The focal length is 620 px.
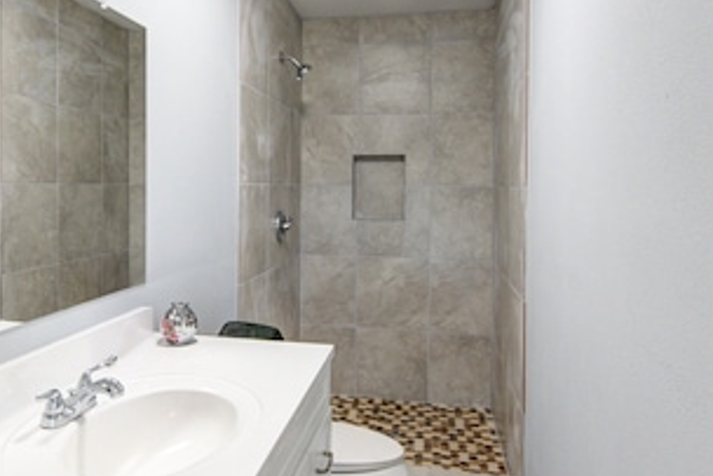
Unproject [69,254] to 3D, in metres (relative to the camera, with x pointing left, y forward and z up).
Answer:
(0.66, 1.35, -0.04)

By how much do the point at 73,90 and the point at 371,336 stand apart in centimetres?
263

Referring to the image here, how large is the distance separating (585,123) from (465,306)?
226 centimetres

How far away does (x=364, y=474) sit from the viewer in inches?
81.7

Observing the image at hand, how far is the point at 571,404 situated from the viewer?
1667mm

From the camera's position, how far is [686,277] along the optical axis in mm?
911

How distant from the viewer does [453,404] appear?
367cm

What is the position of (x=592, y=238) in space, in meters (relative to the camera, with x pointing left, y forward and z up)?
(-0.51, 1.44, 0.01)

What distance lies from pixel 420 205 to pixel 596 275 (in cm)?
227

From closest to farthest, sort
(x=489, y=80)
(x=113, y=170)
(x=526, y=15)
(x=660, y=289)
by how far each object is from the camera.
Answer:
(x=660, y=289)
(x=113, y=170)
(x=526, y=15)
(x=489, y=80)

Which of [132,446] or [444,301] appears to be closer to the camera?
[132,446]

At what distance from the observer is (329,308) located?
12.2 feet

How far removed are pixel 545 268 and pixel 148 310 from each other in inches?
47.3

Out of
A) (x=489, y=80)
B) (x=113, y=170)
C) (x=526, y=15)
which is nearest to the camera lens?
(x=113, y=170)

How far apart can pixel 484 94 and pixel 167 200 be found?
88.6 inches

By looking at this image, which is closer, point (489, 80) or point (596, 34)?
point (596, 34)

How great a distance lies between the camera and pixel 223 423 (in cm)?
128

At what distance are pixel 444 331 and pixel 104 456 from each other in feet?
8.78

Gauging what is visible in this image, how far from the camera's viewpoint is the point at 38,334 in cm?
123

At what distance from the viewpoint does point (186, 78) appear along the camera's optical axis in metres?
1.91

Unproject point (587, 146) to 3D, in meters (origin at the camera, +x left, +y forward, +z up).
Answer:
(-0.51, 1.47, 0.21)

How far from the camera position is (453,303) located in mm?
3655

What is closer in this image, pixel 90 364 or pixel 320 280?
pixel 90 364
